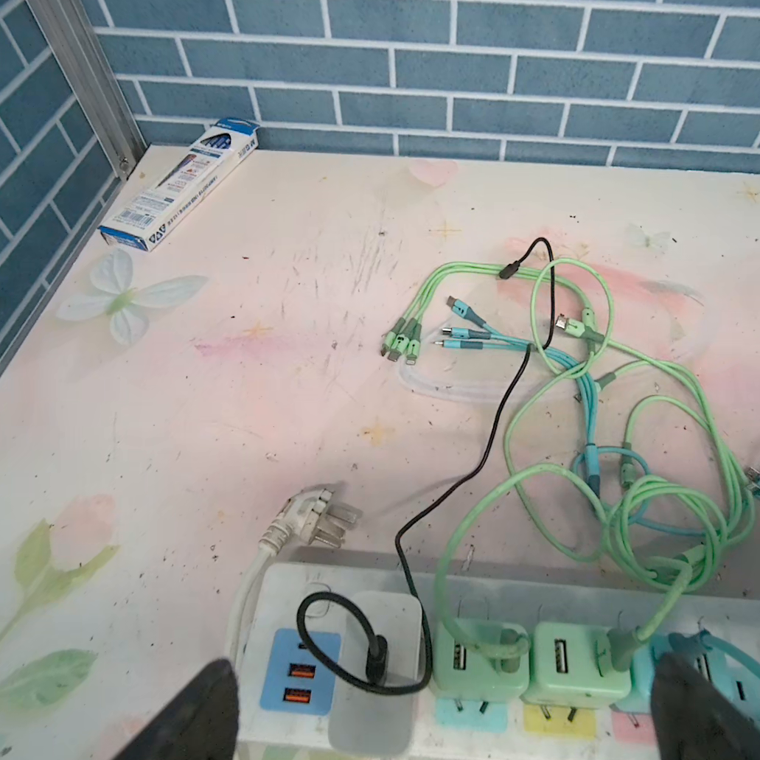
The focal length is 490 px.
Counting only the direction the gripper points, the teal charger block at pixel <579, 679> is ahead of the jaw tips by 0.069 metres.
The forward distance from the fingertips along the gripper's axis to the power strip at pixel <506, 734> is 0.074 metres.
The gripper-frame vertical offset from the gripper line to the teal charger block at pixel <579, 679> comes out to 0.100 metres down.
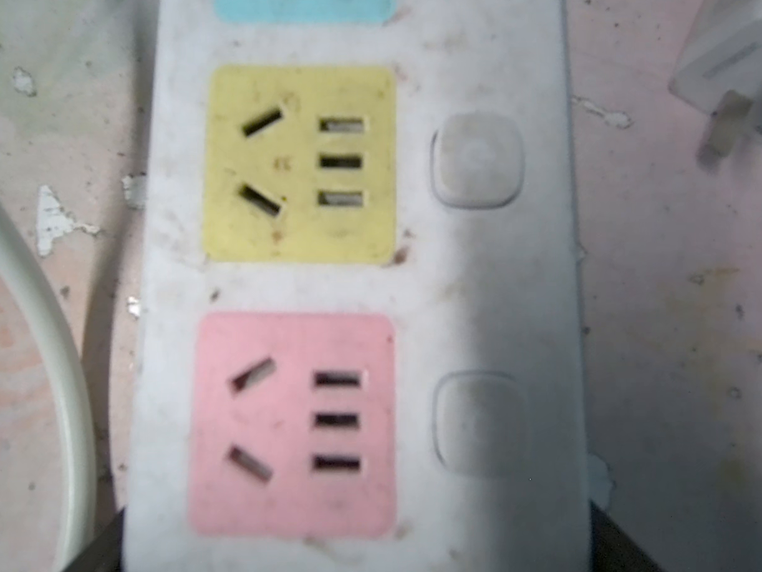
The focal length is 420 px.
The gripper-frame vertical offset from the gripper line to the power strip at pixel <309, 192> comes out to 0.066 metres up.
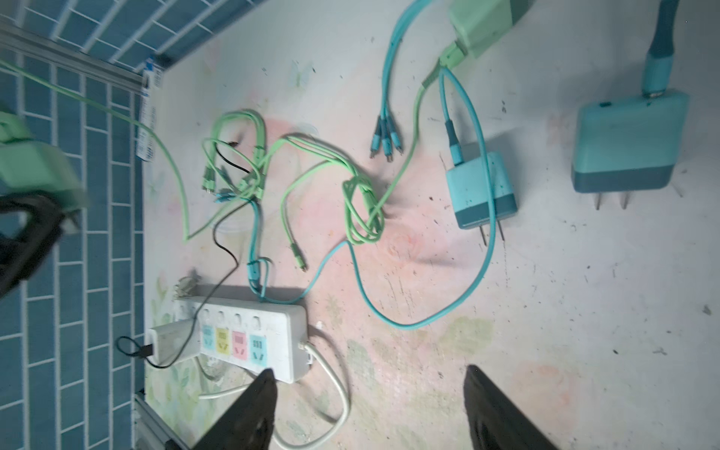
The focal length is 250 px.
The gripper-frame vertical offset from the gripper line to the plug at pixel <471, 197> comes out to 0.027 metres up.
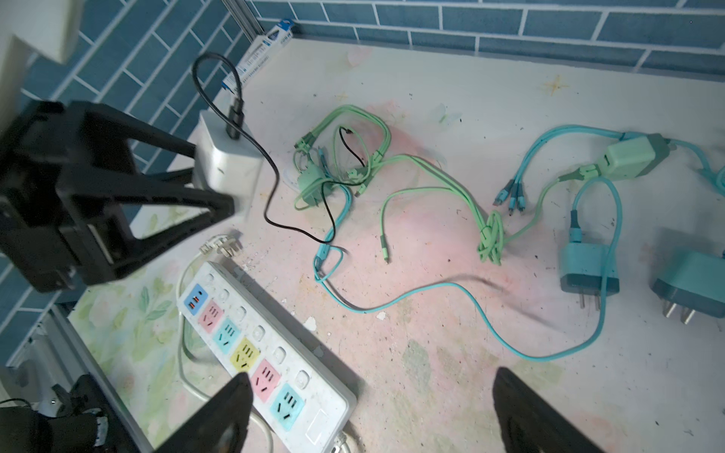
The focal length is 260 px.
The gripper-frame vertical offset from the gripper line to the white power strip comes out to 0.197 metres down.
